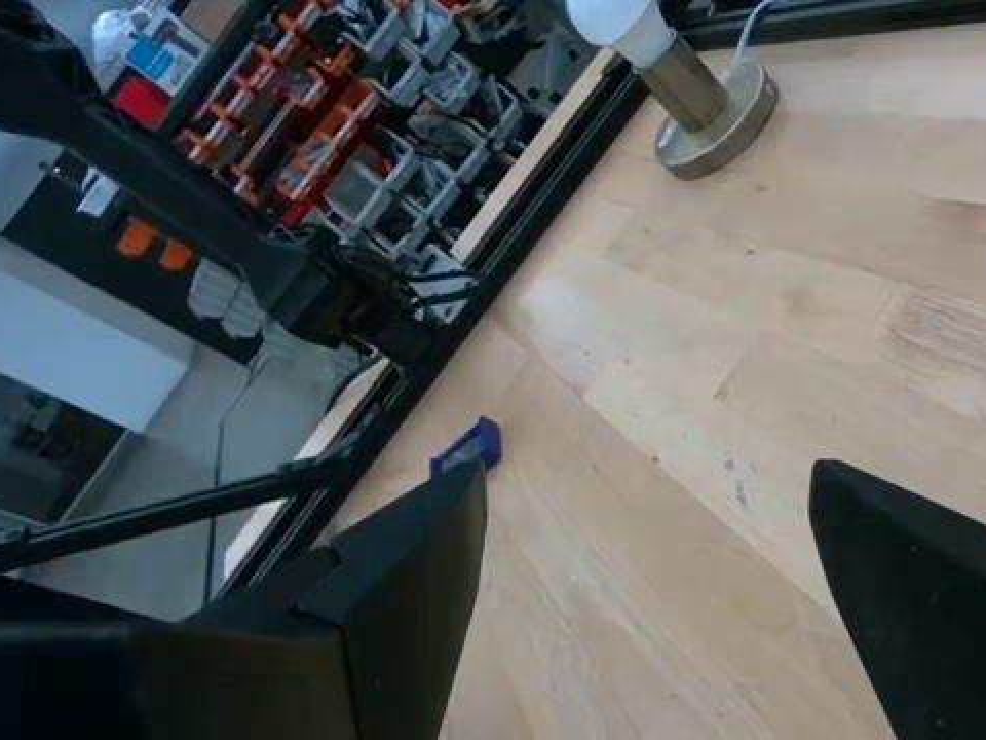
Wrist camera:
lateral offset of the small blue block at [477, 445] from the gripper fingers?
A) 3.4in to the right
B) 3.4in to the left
B
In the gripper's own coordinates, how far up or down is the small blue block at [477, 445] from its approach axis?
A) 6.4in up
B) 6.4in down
B
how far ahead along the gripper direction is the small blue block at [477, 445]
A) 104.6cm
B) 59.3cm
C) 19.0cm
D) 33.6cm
D
